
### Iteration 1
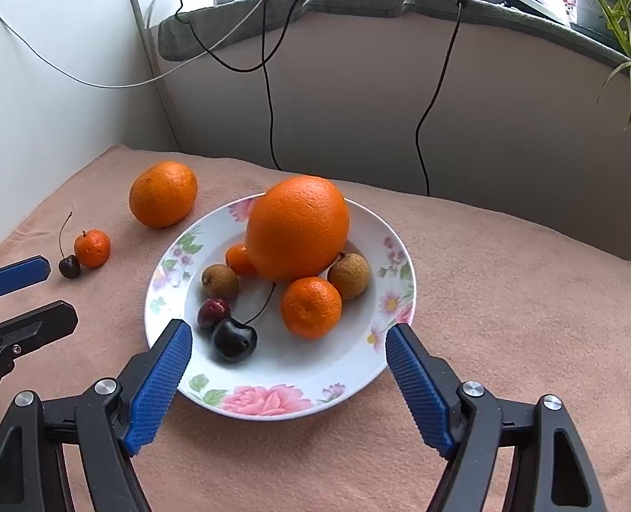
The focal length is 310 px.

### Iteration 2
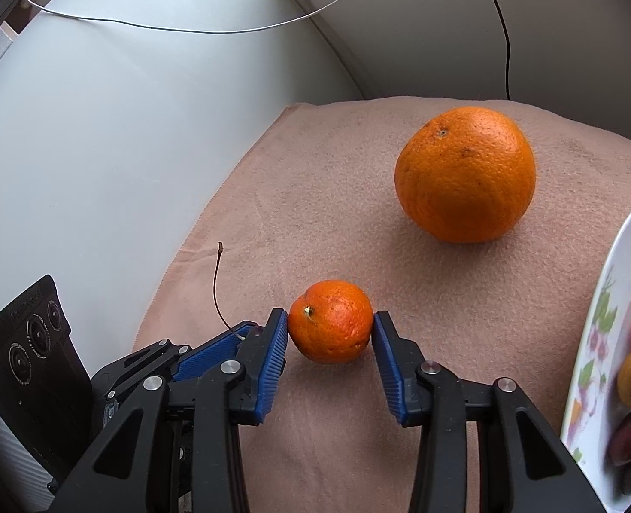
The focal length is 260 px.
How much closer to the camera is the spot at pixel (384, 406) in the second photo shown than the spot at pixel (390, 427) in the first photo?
0.041 meters
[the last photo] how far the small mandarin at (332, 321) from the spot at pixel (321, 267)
0.069 meters
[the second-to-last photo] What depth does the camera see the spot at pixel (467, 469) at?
0.048 meters
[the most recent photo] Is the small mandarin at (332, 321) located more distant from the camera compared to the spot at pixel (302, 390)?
No
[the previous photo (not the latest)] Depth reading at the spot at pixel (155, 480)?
0.128 meters
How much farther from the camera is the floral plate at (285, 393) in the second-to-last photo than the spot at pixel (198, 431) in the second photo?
0.101 meters
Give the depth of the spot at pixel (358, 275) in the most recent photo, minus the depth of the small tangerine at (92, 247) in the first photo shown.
-0.085 meters
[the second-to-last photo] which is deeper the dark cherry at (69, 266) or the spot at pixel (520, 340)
The dark cherry at (69, 266)
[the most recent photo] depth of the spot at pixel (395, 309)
0.133 meters
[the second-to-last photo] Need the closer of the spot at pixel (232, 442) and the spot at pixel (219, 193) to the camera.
The spot at pixel (232, 442)
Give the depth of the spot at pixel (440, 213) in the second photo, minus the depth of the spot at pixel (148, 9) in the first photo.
-0.262 meters
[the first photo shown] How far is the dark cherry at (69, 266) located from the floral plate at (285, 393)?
0.255 meters
